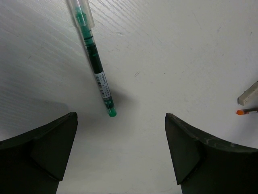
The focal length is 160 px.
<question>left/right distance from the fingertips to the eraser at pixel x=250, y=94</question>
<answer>right 237 mm</answer>
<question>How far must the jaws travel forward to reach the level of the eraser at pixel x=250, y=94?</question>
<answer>112 mm</answer>
